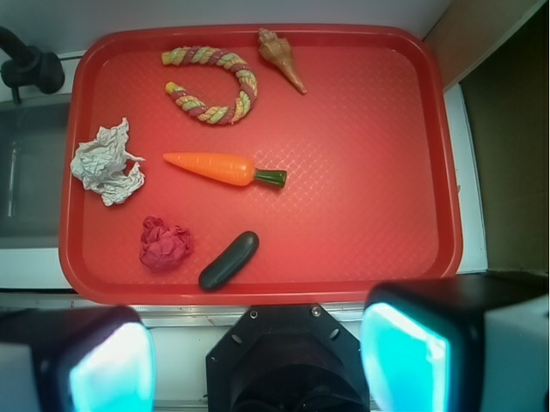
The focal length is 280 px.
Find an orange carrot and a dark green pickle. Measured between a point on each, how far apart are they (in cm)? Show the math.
Orange carrot: pixel (224, 168), depth ≈ 27.4 cm
Dark green pickle: pixel (229, 260), depth ≈ 26.2 cm
Offset across the image ≈ 8.7 cm
Depth offset = 27.4 - 26.2 = 1.2 cm
Total distance = √(offset across the image² + depth offset²) = √(8.7² + 1.2²) = 8.8 cm
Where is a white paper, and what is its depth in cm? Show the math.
Position in the image: (107, 162)
Edge pixels: (94, 140), (136, 191)
Span in the image = √((136 - 94)² + (191 - 140)²) = 66 px
Actual span ≈ 6.6 cm
Depth = focal length · actual span / span in the image = 280 · 6.6 / 66 = 28.0 cm
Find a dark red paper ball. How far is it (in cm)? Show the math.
Position in the image: (165, 245)
Edge pixels: (141, 242), (193, 246)
Span in the image = √((193 - 141)² + (246 - 242)²) = 52 px
Actual span ≈ 4.7 cm
Depth = focal length · actual span / span in the image = 280 · 4.7 / 52 = 25.3 cm
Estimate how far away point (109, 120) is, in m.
0.296
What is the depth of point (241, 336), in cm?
25.4
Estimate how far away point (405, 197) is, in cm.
29.1
